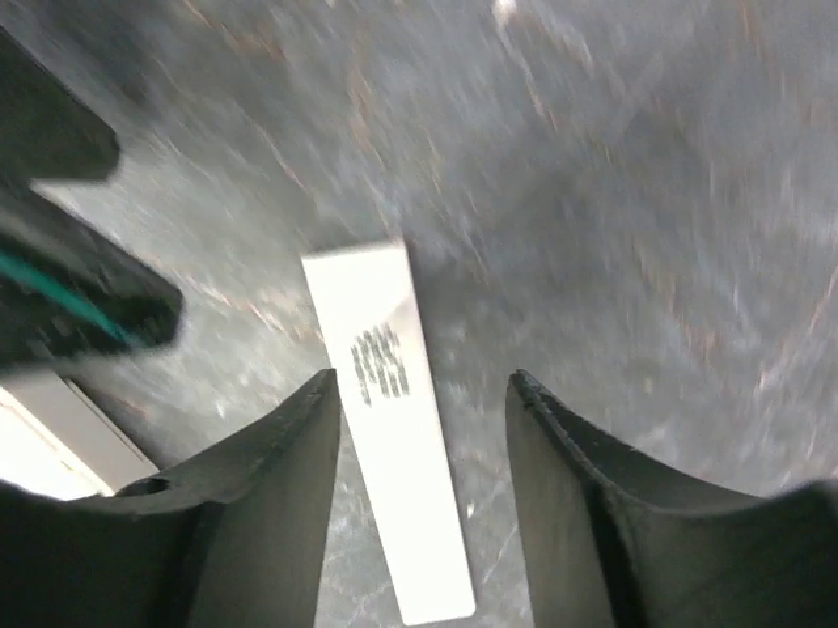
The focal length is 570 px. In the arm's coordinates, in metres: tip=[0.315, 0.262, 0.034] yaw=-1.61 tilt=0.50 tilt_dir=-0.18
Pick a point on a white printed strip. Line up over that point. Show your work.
White printed strip: pixel (360, 280)
Going straight down, the gripper lands at: (418, 343)
Error right in the image ≈ -0.016 m
Error up in the image ≈ 0.019 m
Image right, in the arm's axes = (cos(yaw), sin(yaw)) = (cos(-1.61), sin(-1.61)) = (-0.039, -0.999)
Image up, in the arm's axes = (-sin(yaw), cos(yaw)) = (0.999, -0.039)
Move = error right × image right + error up × image up = -0.016 × (-0.039, -0.999) + 0.019 × (0.999, -0.039) = (0.020, 0.015) m
Goal = tip + move = (0.315, 0.262) + (0.020, 0.015) = (0.335, 0.277) m
Length of the move = √(0.020² + 0.015²) = 0.025 m
Lined up to begin with (within 0.02 m)? 0.025 ≥ 0.02, so no
